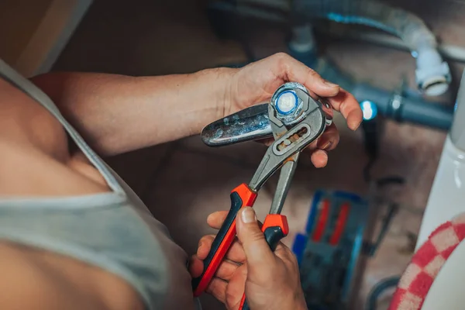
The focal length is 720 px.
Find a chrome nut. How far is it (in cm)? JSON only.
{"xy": [288, 103], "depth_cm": 69.2}
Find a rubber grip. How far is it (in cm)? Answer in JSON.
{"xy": [223, 237], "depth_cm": 71.7}
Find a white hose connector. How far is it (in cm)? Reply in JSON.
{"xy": [432, 71], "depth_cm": 96.8}
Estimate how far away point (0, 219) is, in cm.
55.3
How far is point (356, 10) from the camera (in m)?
1.057
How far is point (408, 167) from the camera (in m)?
1.076
